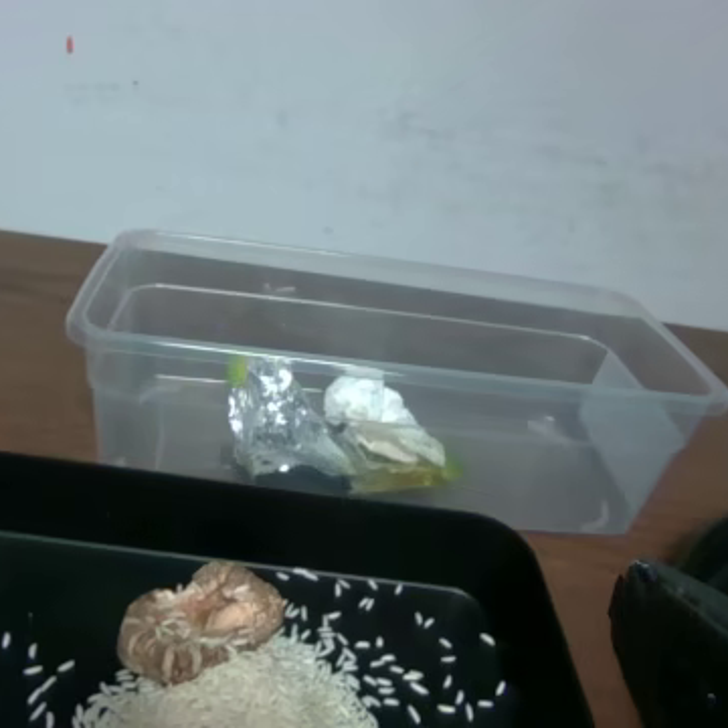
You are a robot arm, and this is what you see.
How far does the TCP still need to travel forward to reach the level of the rice at (259,696), in millimetres? No need to be exact. Don't use digits.
ninety-four millimetres

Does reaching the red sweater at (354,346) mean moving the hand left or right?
not in frame

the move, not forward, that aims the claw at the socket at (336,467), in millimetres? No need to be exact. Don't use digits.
not in frame

